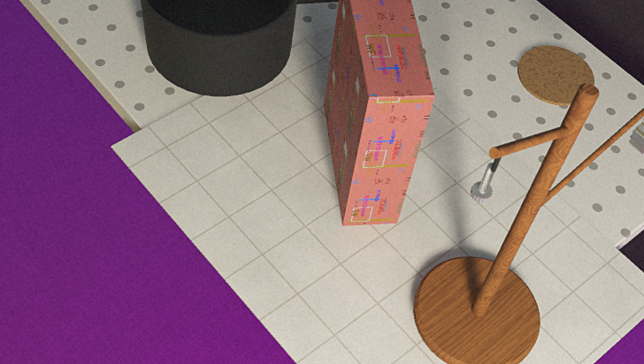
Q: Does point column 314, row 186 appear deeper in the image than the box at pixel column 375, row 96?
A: yep
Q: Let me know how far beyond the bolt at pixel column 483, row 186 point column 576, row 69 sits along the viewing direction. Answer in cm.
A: 47.1 centimeters
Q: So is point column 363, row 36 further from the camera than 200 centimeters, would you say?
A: nope
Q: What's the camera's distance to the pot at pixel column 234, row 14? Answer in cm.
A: 105.9 centimeters
